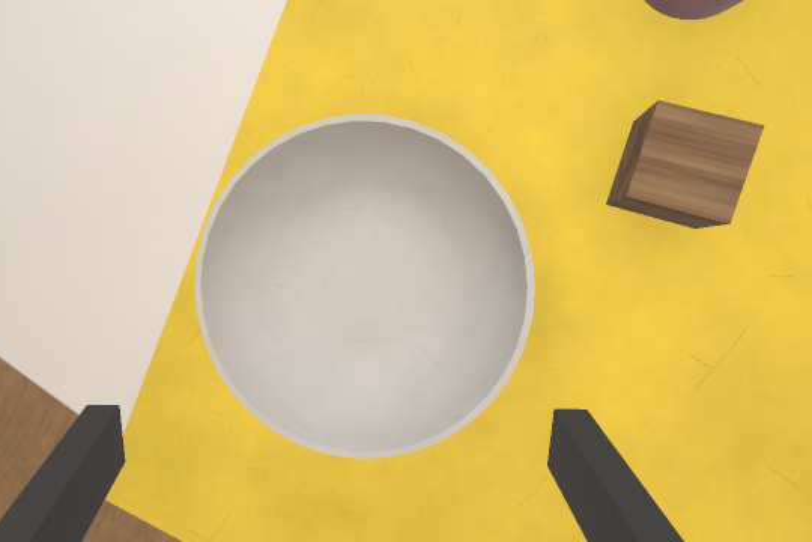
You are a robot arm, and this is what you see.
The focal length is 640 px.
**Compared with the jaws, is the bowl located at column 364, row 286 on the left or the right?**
right

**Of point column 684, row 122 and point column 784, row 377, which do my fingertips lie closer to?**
point column 684, row 122

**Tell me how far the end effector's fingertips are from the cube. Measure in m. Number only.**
0.205

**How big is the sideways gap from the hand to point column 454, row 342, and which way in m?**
right: 0.056

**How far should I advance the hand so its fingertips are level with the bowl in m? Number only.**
0.193

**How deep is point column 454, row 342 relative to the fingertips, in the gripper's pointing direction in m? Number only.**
0.170

